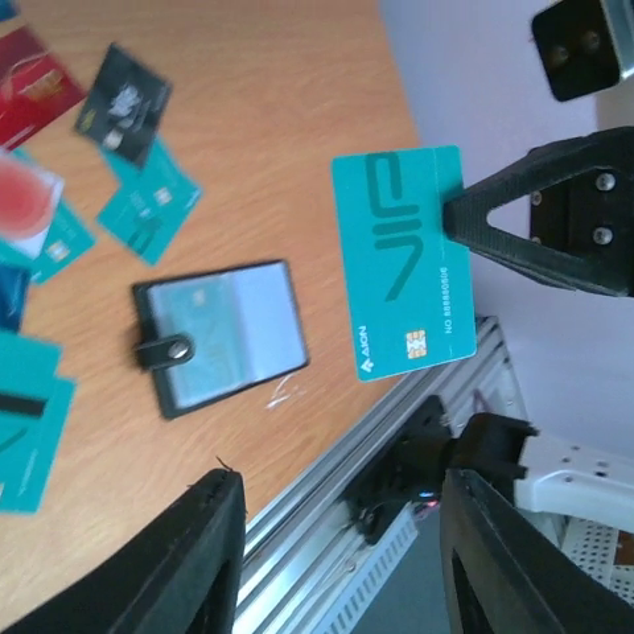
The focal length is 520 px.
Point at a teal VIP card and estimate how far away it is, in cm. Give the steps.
Location: (410, 280)
Edge pixels: (394, 152), (417, 369)
Span in pixels = √((417 - 394)² + (369 - 152)²) = 218 px
True span ≈ 8.6 cm
Distance = focal length × true span / span in pixels = 520 × 8.6 / 218 = 20.5 cm
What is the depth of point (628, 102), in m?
0.224
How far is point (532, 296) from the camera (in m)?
0.752
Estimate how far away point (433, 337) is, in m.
0.211
